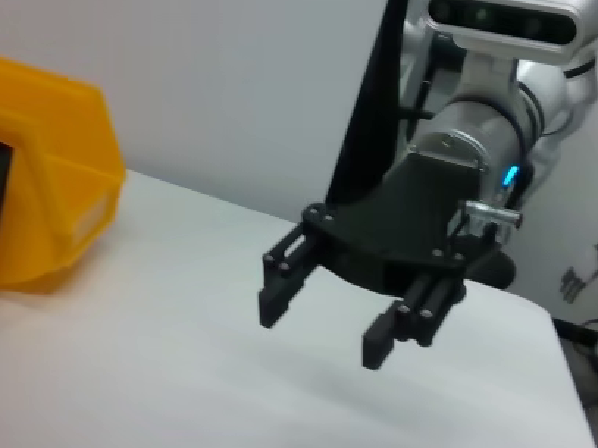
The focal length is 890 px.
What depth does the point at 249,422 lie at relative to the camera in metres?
0.51

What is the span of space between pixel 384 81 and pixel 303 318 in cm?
147.9

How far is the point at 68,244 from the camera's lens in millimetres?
554

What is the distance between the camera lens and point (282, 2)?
0.87 metres

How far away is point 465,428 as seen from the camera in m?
0.58

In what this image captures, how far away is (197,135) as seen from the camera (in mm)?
920

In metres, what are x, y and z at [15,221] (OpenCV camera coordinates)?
(-0.175, -0.002, 0.546)

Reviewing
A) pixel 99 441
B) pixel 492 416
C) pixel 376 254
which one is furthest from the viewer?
pixel 492 416

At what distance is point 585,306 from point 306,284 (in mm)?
2512

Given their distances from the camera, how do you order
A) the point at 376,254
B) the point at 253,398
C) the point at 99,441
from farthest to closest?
the point at 253,398
the point at 99,441
the point at 376,254

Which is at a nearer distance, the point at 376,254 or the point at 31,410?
the point at 376,254

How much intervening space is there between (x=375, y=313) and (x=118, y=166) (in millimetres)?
234

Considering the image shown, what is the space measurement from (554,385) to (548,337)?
0.10 m

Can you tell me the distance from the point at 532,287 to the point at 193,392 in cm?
266.3

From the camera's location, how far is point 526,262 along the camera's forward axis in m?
3.02

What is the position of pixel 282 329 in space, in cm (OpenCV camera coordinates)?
(-1.2, 7.6, 64.4)

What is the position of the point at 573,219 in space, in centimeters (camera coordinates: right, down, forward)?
(87.9, -1.5, 295.1)

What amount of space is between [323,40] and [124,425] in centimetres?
51.3

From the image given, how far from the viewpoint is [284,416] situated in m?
0.53

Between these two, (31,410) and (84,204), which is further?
(84,204)

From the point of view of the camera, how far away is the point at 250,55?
2.919ft

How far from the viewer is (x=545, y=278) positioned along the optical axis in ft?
9.95

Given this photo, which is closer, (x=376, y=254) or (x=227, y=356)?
(x=376, y=254)
